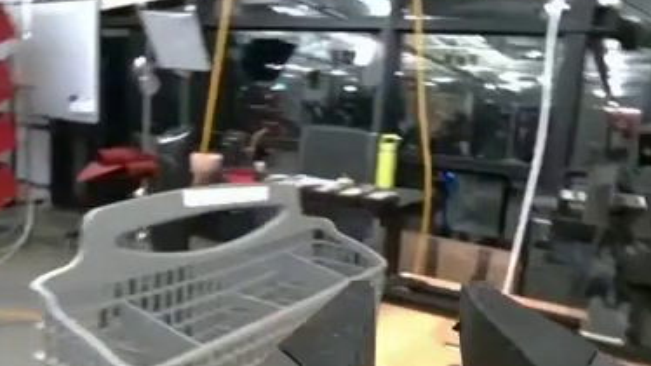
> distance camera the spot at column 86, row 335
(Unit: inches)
It's roughly 11.8 inches from the lens.
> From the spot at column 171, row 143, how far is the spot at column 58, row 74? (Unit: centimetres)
Roughly 226.0 centimetres.
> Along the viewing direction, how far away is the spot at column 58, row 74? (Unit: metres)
Around 4.021 metres.
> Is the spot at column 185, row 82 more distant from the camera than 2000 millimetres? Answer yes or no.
yes
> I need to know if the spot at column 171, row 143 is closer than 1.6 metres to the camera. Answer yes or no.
no
